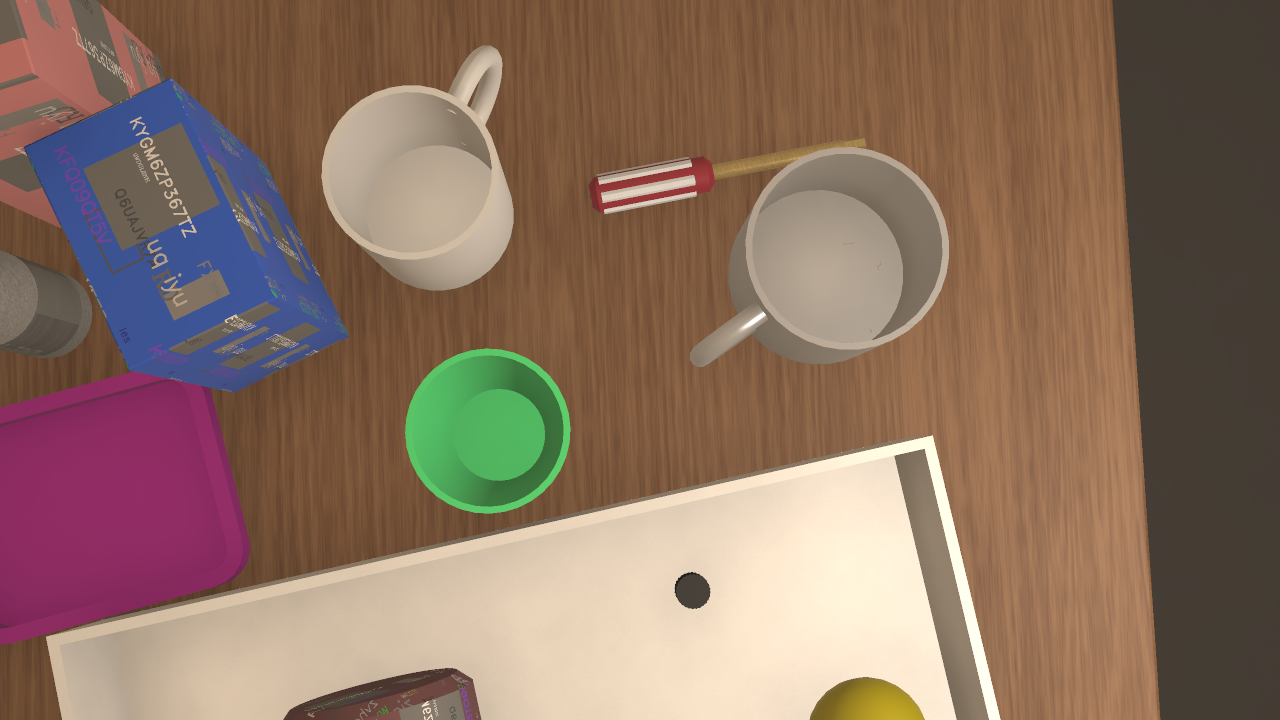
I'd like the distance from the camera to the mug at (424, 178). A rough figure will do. 74 centimeters.
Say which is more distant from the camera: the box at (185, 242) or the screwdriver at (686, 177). The screwdriver.
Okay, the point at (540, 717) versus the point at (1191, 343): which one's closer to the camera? The point at (540, 717).
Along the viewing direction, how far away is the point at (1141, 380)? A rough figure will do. 141 centimeters.
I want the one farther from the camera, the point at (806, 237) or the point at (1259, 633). The point at (1259, 633).
